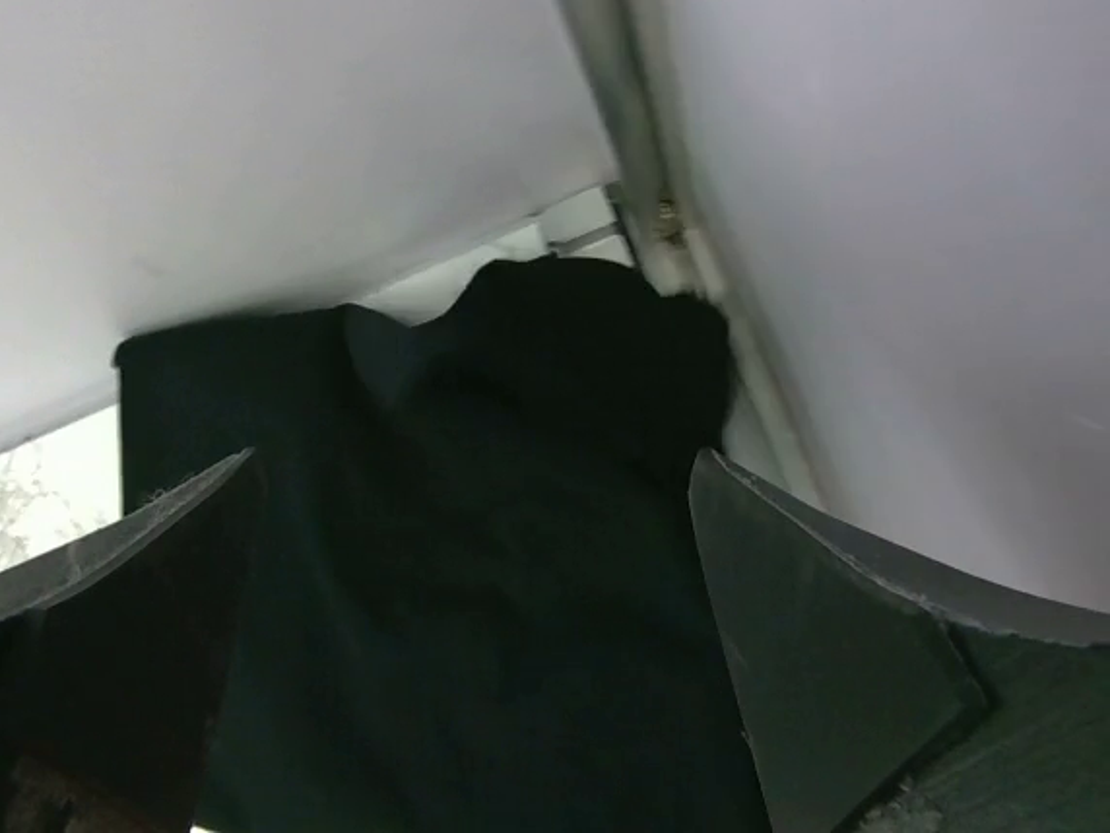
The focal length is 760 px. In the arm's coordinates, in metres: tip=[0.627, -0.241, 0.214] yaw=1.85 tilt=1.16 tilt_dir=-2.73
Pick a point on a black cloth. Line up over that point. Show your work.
Black cloth: pixel (478, 643)
Going straight down, the gripper lands at: (613, 530)
Offset right in the picture ≈ -0.060 m
Offset up in the picture ≈ -0.045 m
Picture right, in the arm's axes = (cos(yaw), sin(yaw)) = (cos(1.85), sin(1.85)) = (-0.276, 0.961)
Picture up, in the arm's axes = (-sin(yaw), cos(yaw)) = (-0.961, -0.276)
Move = offset right × picture right + offset up × picture up = -0.060 × (-0.276, 0.961) + (-0.045) × (-0.961, -0.276) = (0.060, -0.045) m
New position = tip + move = (0.627, -0.241) + (0.060, -0.045) = (0.687, -0.286) m
Distance to move = √(0.060² + (-0.045)²) = 0.075 m
Already lined up (within 0.02 m)? 0.075 ≥ 0.02, so no
